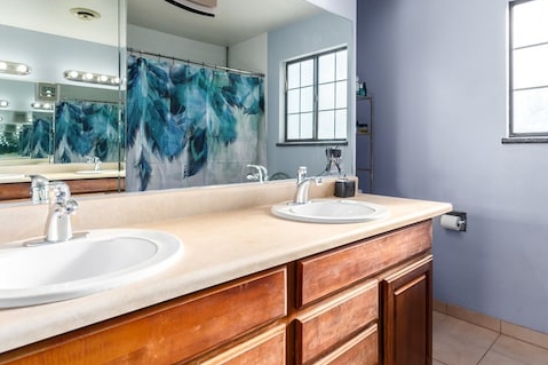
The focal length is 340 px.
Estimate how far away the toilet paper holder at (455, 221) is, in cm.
224.8
